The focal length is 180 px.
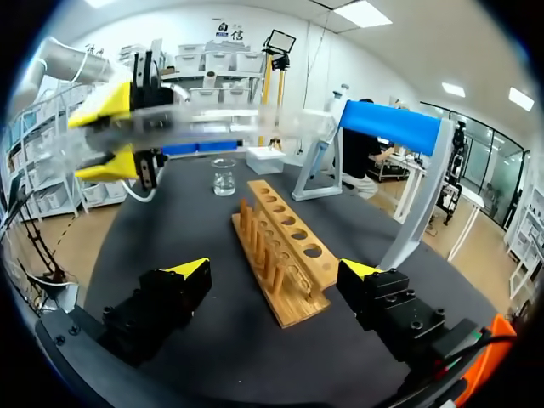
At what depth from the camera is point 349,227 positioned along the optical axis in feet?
1.221

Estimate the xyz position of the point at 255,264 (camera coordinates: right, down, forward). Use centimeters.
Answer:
(-3.0, 9.8, 25.2)

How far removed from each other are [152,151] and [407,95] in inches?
220.74

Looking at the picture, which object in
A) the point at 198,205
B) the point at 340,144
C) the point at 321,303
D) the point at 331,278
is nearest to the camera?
the point at 331,278

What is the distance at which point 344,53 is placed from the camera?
2.221 metres

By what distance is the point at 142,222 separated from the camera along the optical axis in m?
0.318

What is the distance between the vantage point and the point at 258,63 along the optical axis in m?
1.479

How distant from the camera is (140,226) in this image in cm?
30.4

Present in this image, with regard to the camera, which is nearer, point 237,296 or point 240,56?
point 237,296

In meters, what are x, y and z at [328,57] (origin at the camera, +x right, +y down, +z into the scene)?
(0.871, -2.315, 2.175)

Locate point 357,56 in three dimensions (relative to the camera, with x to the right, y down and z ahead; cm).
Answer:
(153.9, -266.4, 230.9)

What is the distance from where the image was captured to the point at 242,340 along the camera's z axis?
156 mm

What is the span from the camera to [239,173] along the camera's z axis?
598mm

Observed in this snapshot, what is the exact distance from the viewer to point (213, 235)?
1.044 ft

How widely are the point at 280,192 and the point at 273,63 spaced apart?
203.8cm

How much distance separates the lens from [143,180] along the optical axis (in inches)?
5.60

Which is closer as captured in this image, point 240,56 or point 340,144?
point 340,144

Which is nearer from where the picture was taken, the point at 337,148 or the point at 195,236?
the point at 195,236

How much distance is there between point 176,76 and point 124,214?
1609 mm

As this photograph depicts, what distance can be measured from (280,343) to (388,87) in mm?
4638

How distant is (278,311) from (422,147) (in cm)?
30.5

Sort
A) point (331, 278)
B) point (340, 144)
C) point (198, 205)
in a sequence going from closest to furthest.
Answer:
point (331, 278), point (198, 205), point (340, 144)

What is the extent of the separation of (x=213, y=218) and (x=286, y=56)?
1982 millimetres
